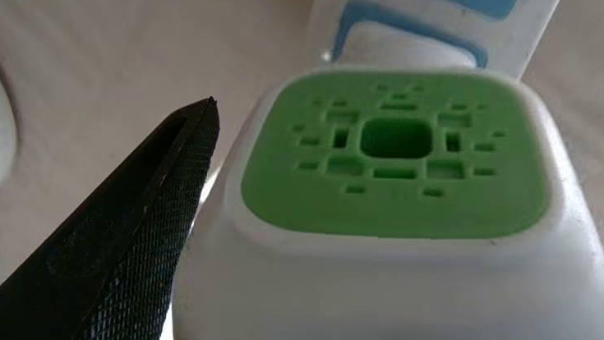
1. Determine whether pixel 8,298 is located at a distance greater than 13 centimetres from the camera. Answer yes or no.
no
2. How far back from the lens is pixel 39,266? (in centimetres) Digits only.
9.4
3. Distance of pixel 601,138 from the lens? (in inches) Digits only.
5.4
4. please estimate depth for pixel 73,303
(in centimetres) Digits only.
8.8
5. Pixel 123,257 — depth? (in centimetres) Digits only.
9.6
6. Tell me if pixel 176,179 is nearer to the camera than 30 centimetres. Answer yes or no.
yes
